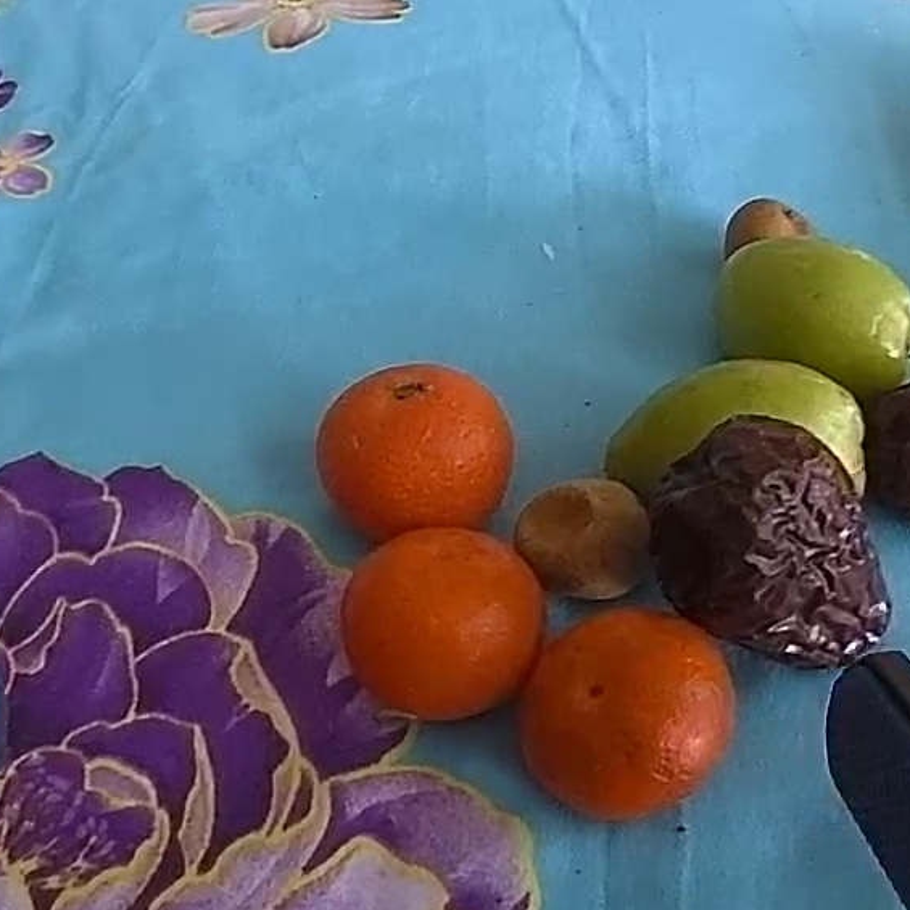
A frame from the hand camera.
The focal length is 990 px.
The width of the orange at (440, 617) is 3 cm.
